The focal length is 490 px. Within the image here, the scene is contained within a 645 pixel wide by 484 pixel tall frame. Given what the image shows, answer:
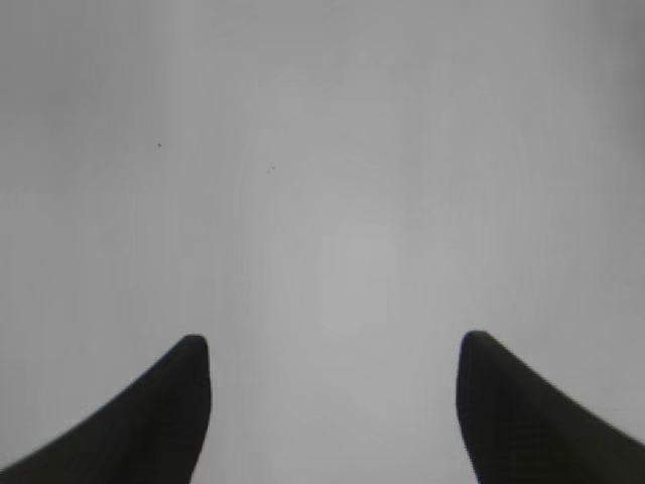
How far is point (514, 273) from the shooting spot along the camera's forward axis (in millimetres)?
293

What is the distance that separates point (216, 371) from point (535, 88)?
25.5 centimetres

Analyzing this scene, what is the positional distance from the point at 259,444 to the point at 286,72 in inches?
9.32

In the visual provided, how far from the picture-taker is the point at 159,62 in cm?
28.2

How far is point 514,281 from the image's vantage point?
29.4 cm

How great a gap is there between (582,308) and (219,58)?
255 millimetres

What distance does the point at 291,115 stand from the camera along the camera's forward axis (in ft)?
0.93

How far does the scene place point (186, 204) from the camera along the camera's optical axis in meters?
0.30

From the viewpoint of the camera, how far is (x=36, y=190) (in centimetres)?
30.4

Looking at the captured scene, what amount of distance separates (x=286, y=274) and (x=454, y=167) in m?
0.12

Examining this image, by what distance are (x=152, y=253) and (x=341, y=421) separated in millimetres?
161

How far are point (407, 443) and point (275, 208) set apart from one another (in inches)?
6.82

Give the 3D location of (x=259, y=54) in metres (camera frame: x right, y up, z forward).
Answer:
(-0.035, 0.095, 0.278)

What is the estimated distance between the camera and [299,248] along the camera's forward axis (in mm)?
300

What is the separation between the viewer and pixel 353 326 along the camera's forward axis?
30.8 centimetres

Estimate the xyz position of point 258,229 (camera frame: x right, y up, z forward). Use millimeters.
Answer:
(-39, -2, 299)

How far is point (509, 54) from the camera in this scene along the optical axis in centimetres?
26.8

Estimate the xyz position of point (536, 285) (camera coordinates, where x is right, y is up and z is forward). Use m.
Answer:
(0.126, -0.036, 0.294)
